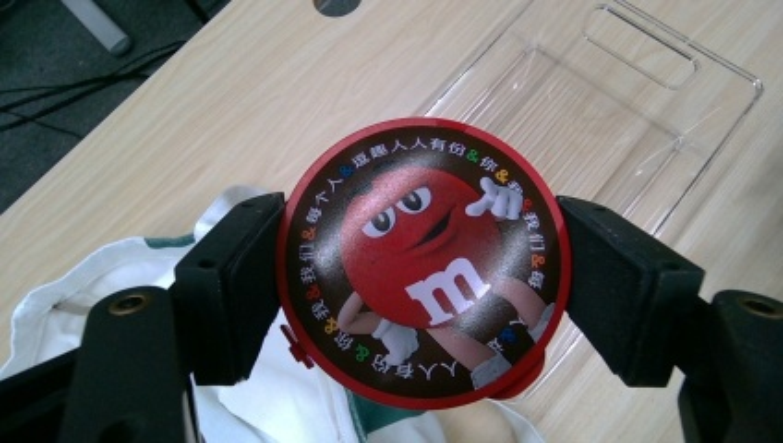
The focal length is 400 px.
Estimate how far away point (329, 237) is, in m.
0.085
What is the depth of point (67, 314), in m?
0.276
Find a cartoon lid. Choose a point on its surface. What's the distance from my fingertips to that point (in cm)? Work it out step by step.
Where the fingertips would meet: pixel (427, 228), depth ~ 11.2 cm
Cartoon lid: pixel (425, 253), depth ~ 8.3 cm
Forward = object depth - fingertip depth = 8.3 - 11.2 = -2.9 cm
Right of the fingertips ~ -0.3 cm
Down from the fingertips ~ 0.5 cm
Total distance = sqrt(forward**2 + right**2 + down**2) = sqrt((-2.9)**2 + (-0.3)**2 + 0.5**2) = 3.0 cm
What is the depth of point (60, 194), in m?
0.364
